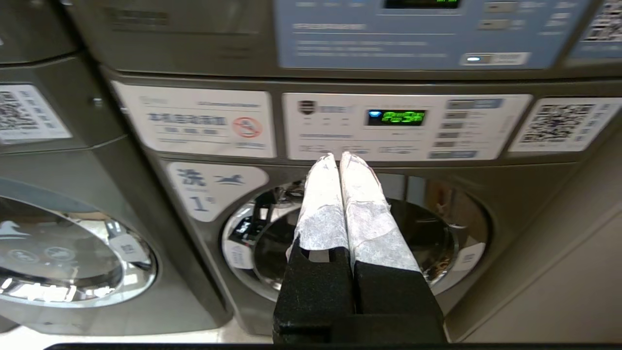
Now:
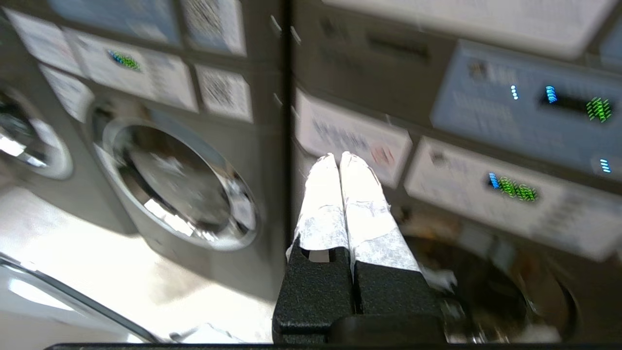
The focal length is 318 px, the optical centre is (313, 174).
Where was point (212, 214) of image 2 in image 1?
[97, 265]
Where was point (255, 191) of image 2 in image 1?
[132, 220]
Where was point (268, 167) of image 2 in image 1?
[130, 188]
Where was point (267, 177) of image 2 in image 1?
[135, 200]
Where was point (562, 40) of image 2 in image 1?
out of view
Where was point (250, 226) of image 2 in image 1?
[148, 260]
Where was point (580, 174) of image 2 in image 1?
[456, 78]
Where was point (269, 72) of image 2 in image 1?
[62, 65]
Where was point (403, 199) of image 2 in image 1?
[293, 169]
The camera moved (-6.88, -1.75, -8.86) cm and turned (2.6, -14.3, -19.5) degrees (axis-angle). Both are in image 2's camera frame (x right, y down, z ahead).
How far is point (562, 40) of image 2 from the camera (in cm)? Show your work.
Same point in image 1: out of view, so can't triangulate
Depth by eye ~ 29.2 cm
